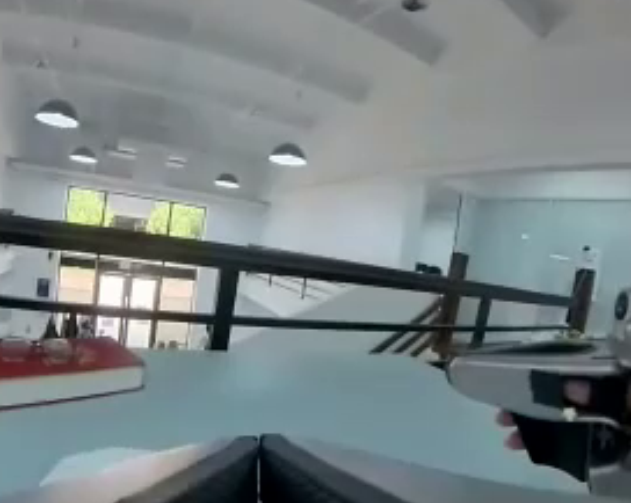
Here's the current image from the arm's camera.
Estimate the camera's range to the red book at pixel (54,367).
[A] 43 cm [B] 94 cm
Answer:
[A]
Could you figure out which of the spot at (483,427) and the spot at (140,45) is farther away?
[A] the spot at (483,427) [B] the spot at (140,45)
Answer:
[B]
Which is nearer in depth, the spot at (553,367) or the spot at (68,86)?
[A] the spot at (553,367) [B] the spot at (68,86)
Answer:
[A]
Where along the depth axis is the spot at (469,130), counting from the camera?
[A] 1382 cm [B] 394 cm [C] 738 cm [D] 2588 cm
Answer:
[B]
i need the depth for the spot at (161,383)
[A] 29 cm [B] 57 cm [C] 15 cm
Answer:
[B]
